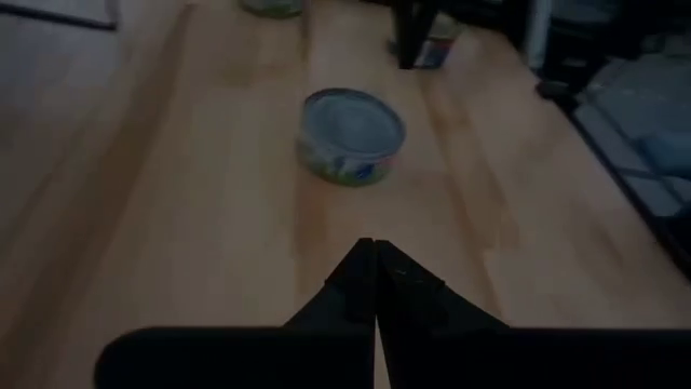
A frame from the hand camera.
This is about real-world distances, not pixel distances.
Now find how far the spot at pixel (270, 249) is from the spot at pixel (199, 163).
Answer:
8.9 cm
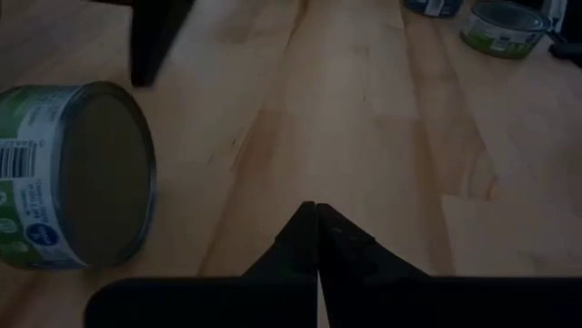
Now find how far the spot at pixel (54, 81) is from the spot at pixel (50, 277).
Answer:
18.8 cm
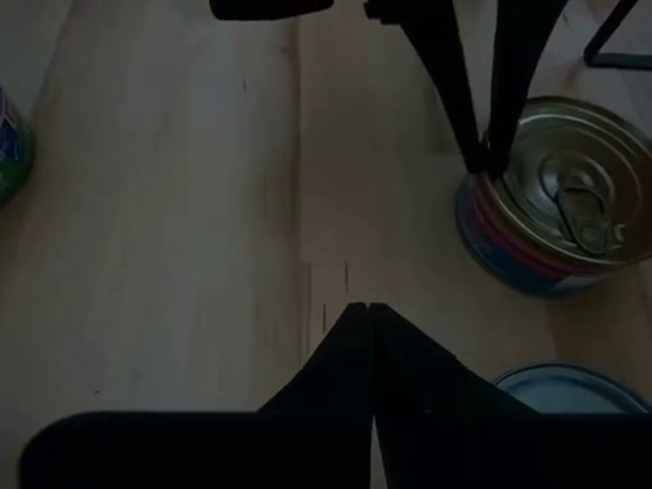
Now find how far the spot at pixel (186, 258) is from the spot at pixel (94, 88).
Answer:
11.7 cm
